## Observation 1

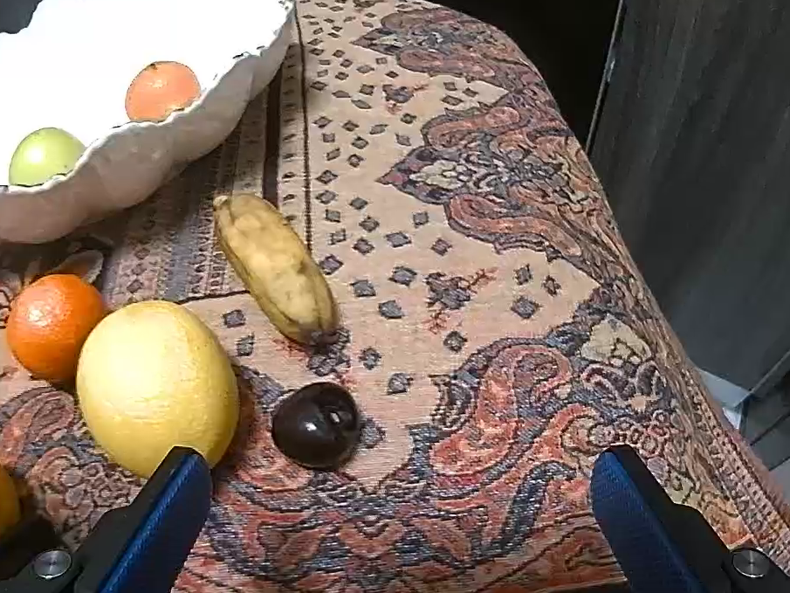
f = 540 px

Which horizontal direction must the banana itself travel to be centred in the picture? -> right
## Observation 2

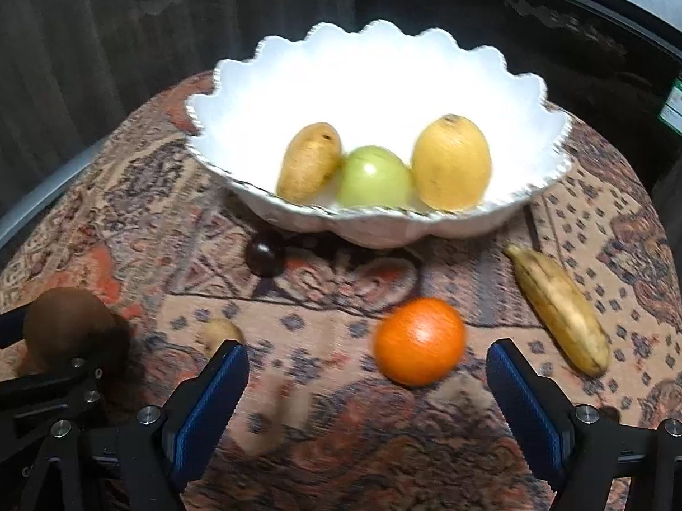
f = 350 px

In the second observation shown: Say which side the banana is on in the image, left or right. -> right
